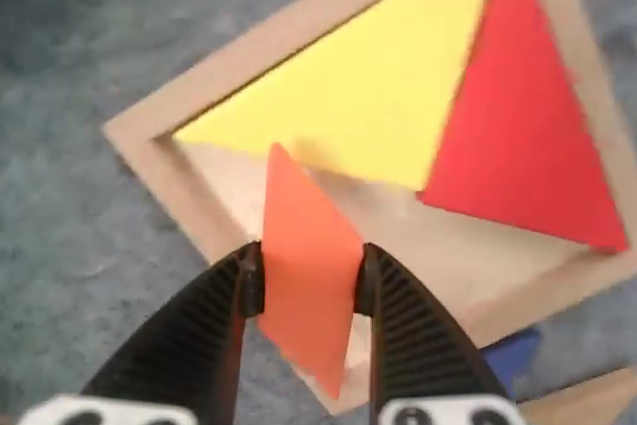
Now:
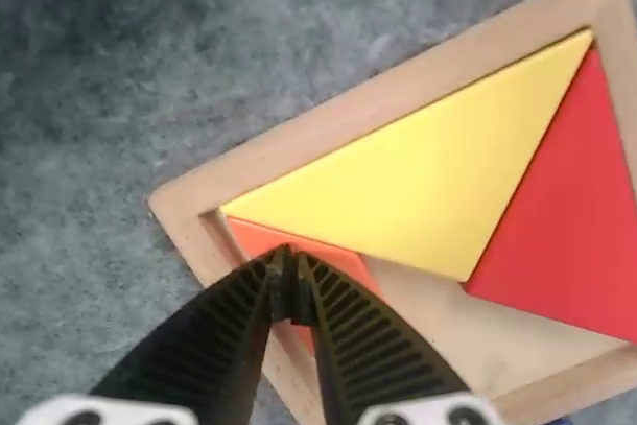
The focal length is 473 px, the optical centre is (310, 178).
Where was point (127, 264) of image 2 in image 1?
[95, 191]
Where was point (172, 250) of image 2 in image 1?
[134, 175]
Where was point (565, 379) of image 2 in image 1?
[531, 288]
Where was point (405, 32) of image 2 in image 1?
out of view
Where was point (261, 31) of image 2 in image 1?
out of view
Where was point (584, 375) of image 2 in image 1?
[549, 283]
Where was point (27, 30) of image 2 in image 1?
out of view
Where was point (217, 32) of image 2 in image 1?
out of view
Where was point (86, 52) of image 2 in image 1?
out of view
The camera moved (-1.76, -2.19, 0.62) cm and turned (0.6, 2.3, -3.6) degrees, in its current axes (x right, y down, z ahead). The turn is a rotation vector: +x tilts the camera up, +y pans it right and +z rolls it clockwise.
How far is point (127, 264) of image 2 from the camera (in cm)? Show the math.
Same point in image 1: (95, 191)
Lens distortion: small
With the camera's turn undone = (95, 191) rotated by (-0.6, -2.3, 3.6) degrees = (71, 182)
Shift in y = 182 − 264 = -82 px
Pixels from centre = 182 − 178 = 4 px
Depth = (focal length × move down − pixels from centre × move ahead) / shift = (473 × (-2.19) − 4 × 0.62) / (-82) = (-1035.87 − 2.48) / (-82) = -1038.35 / (-82) = 12.7 cm
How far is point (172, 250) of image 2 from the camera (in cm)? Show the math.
Same point in image 1: (134, 175)
Lens distortion: small
With the camera's turn undone = (134, 175) rotated by (-0.6, -2.3, 3.6) degrees = (112, 168)
Shift in y = 168 − 250 = -82 px
Pixels from centre = 168 − 178 = -10 px
Depth = (focal length × move down − pixels from centre × move ahead) / shift = (473 × (-2.19) − (-10) × 0.62) / (-82) = (-1035.87 − (-6.2)) / (-82) = -1029.67 / (-82) = 12.6 cm
